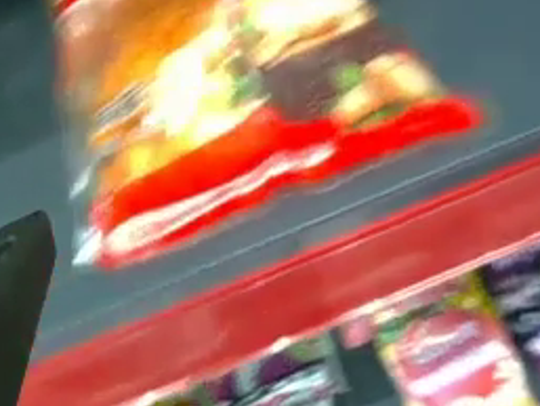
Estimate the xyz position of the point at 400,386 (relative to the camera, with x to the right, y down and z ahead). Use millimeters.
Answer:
(123, 174, 642)

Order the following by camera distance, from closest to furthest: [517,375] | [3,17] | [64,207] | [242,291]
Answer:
1. [242,291]
2. [64,207]
3. [3,17]
4. [517,375]

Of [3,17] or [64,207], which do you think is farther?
[3,17]

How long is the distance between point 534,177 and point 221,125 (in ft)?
0.438

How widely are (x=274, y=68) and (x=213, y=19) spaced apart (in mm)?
33

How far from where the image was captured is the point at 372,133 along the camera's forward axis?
0.987 ft

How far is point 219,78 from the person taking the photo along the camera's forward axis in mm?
293

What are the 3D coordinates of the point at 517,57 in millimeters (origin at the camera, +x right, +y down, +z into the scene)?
(116, -67, 330)

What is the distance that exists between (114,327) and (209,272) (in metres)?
0.046

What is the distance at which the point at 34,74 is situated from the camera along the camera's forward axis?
430 millimetres

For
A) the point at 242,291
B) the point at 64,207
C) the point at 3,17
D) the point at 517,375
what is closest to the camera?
the point at 242,291

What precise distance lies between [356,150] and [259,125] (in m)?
0.044

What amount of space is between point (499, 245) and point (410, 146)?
0.057 metres

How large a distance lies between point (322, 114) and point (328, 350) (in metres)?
0.439

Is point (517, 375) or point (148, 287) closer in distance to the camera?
point (148, 287)

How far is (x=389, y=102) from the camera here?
11.72 inches

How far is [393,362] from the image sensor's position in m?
0.642

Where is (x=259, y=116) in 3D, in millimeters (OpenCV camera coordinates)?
(-4, -35, 293)

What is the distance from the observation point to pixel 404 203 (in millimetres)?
294

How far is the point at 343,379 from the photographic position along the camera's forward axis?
0.673 metres

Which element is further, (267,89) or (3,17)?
(3,17)

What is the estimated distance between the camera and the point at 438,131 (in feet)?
1.000

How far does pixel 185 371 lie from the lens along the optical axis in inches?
11.75
